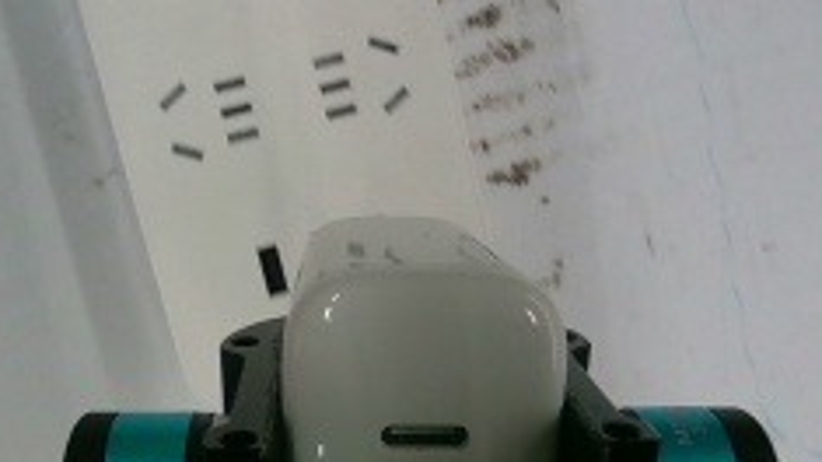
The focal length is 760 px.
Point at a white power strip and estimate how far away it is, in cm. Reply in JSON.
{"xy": [274, 61], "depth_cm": 18.7}
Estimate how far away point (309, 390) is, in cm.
8.3
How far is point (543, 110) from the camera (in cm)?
22.4
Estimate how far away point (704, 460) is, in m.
0.084
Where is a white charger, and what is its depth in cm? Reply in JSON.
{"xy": [424, 344], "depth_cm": 8.2}
